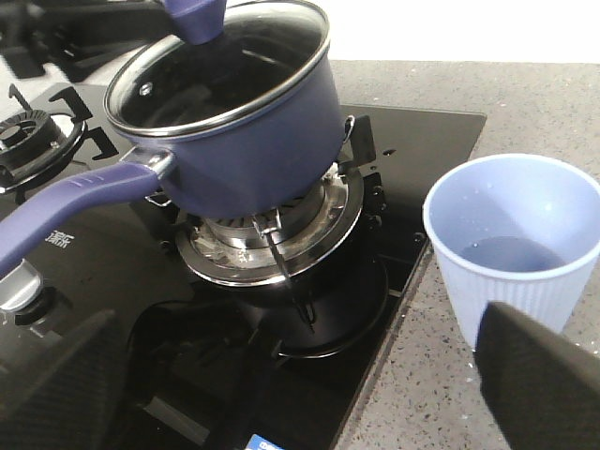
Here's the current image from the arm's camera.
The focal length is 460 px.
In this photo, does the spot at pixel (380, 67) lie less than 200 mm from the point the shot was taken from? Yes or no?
No.
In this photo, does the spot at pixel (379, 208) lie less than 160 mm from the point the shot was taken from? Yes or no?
No.
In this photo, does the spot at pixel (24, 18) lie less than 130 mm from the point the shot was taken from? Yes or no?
No.
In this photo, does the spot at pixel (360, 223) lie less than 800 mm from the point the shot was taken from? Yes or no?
Yes.
